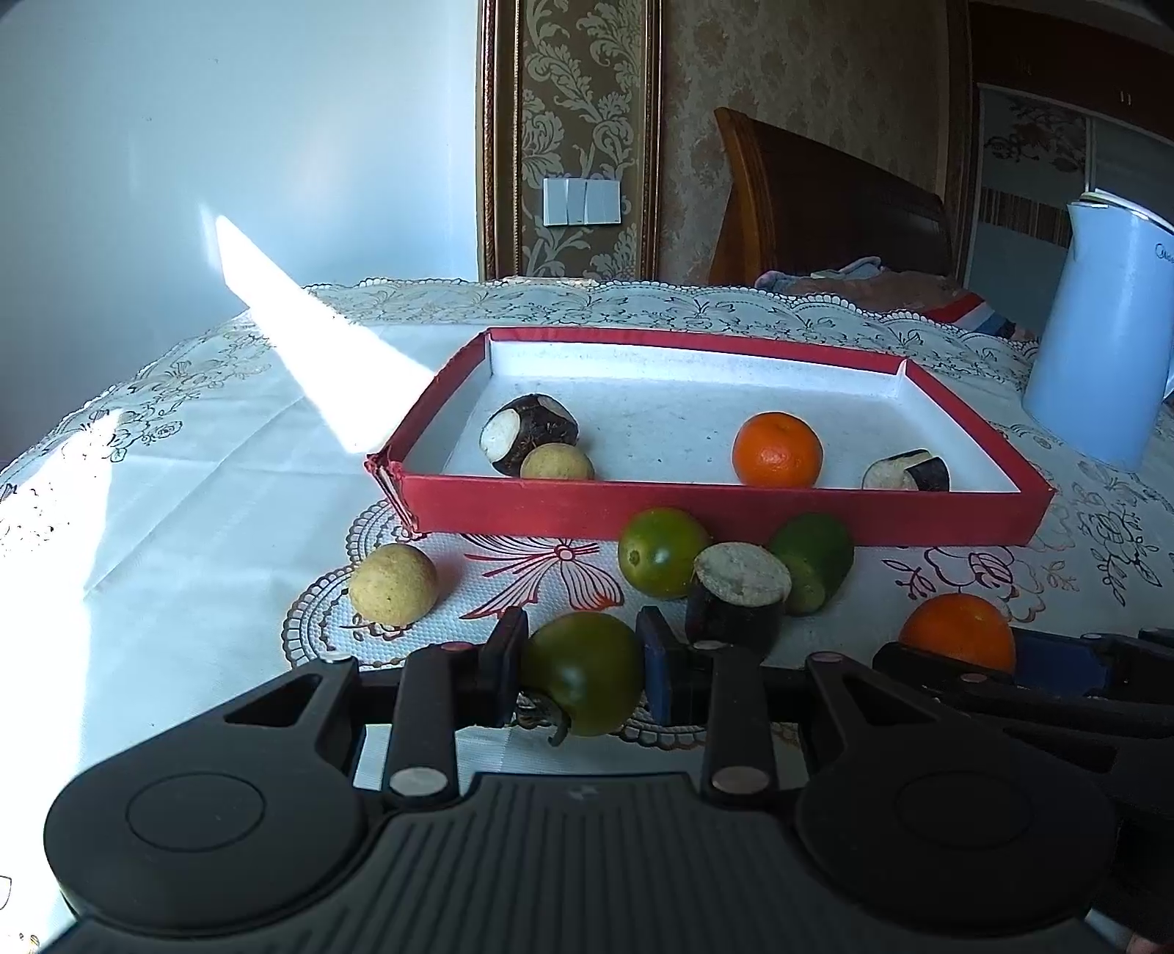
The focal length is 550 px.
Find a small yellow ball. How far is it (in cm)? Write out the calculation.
Position in the image: (555, 464)
Edge pixels: (523, 460), (591, 463)
Apparent span = √((591 − 523)² + (463 − 460)²) = 68 px
True span ≈ 2.9 cm
Depth = focal length × true span ÷ apparent span = 550 × 2.9 ÷ 68 = 23.5 cm
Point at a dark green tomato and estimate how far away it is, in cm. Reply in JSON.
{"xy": [584, 671], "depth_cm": 12.3}
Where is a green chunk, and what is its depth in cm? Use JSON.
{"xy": [814, 560], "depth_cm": 17.6}
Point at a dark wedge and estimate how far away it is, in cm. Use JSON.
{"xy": [908, 471], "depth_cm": 20.9}
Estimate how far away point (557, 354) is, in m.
0.367
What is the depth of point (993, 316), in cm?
154.4
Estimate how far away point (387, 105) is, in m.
0.682
